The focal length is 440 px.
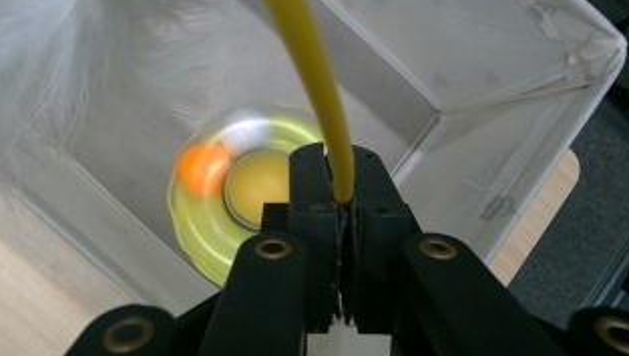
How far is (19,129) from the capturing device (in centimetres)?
35.7

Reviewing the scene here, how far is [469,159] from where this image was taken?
327 mm

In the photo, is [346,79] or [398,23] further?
[346,79]

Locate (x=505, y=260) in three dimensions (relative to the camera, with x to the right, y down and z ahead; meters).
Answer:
(0.187, 0.080, 0.444)

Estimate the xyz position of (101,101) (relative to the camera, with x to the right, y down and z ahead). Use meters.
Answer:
(-0.186, -0.067, 0.369)

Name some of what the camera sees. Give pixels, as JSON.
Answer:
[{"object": "wand", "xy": [296, 15]}]

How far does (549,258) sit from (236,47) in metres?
1.100

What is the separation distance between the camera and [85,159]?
0.364m

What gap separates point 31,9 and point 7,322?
266 millimetres

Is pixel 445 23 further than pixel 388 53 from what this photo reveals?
No

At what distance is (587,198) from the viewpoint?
1.223 metres

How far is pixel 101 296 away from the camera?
365mm

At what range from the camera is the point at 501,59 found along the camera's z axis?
12.82 inches

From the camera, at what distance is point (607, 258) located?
1.225 meters

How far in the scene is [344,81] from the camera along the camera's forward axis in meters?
0.415

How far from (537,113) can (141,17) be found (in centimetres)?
33.1

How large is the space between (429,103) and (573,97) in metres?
0.171

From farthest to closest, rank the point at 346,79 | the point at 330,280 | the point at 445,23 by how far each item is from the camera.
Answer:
the point at 346,79, the point at 445,23, the point at 330,280
